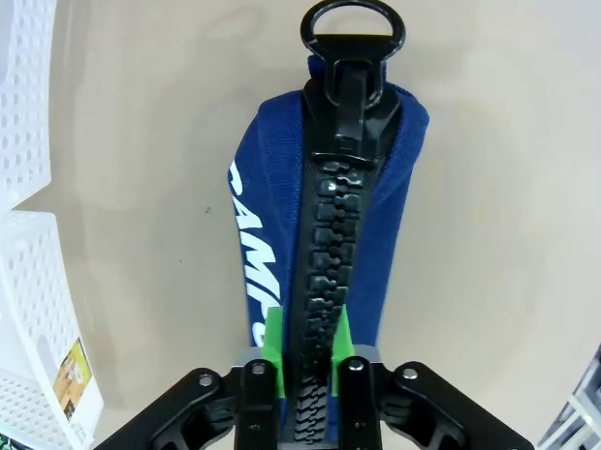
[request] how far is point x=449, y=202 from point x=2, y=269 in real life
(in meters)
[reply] 0.264 meters
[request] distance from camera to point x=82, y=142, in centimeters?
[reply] 19.0 centimeters
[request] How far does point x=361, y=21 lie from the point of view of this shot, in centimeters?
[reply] 17.0 centimeters
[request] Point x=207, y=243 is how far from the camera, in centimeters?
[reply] 21.3 centimeters
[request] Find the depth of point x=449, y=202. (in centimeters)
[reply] 20.5 centimeters
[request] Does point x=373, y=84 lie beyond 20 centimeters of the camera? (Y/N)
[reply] N
